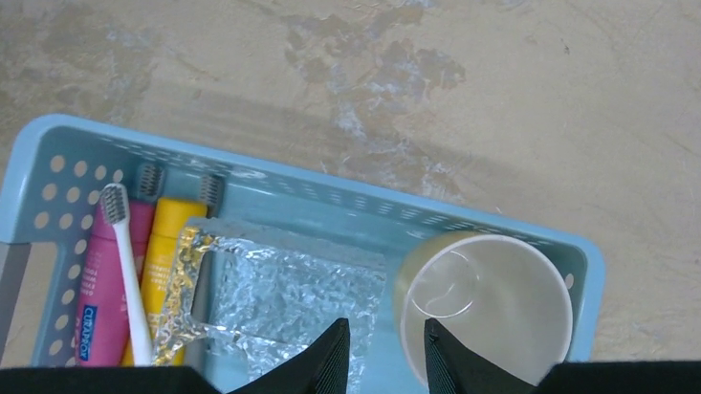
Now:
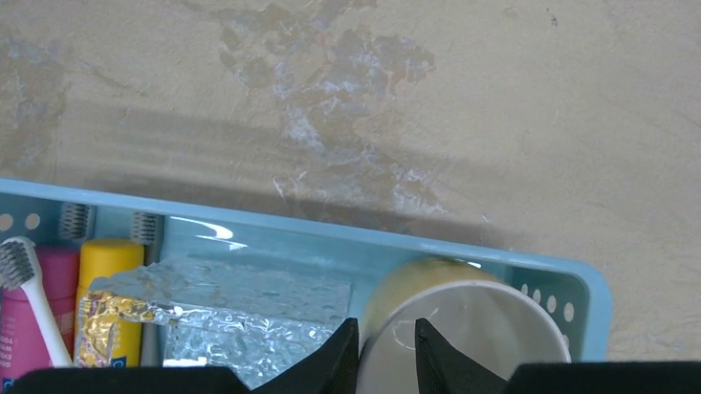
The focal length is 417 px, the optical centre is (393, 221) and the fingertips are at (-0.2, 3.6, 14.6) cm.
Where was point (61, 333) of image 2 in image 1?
[136, 271]
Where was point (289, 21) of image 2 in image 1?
[346, 30]
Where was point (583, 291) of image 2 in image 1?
[583, 262]
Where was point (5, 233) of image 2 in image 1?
[100, 182]
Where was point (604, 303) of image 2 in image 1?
[599, 274]
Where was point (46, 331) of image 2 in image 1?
[126, 267]
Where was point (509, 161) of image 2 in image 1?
[521, 162]
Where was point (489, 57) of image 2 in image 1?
[510, 75]
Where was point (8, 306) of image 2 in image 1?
[96, 243]
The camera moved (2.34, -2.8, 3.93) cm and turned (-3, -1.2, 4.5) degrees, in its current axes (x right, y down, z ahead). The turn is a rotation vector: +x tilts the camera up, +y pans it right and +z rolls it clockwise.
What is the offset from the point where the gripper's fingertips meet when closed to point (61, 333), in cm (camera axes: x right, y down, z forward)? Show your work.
In image 1: (136, 271)
Lens distortion: small
Without the rotation = (136, 271) rotated by (3, 1.2, -4.5) degrees = (153, 268)
Parallax in x = 153 - 61 = 92 px
Pixels from centre = 153 - 393 = -240 px
Depth = (focal length × move right - pixels from centre × move ahead) / parallax = (417 × 2.34 - (-240) × 3.93) / 92 = (975.78 - (-943.2)) / 92 = 1918.98 / 92 = 20.9 cm
Right of the camera ≈ -16.9 cm
Down from the camera ≈ 5.7 cm
From the fingertips = (right, down, depth) - fingertips = (-16.9, 5.7, 20.9) - (-0.2, 3.6, 14.6) = (-16.7, 2.1, 6.3) cm
Would closing now pinch that exact spot? no
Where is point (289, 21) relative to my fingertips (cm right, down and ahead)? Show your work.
In image 1: (346, 30)
Lens distortion: small
Without the rotation = (346, 30) rotated by (3, 1.2, -4.5) degrees = (338, 8)
Parallax in x = 338 - 289 = 49 px
Pixels from centre = 338 - 393 = -55 px
Depth = (focal length × move right - pixels from centre × move ahead) / parallax = (417 × 2.34 - (-55) × 3.93) / 49 = (975.78 - (-216.15)) / 49 = 1191.93 / 49 = 24.3 cm
Right of the camera ≈ -6.1 cm
Down from the camera ≈ -11.8 cm
From the fingertips = (right, down, depth) - fingertips = (-6.1, -11.8, 24.3) - (-0.2, 3.6, 14.6) = (-5.9, -15.4, 9.7) cm
Would closing now pinch that exact spot? no
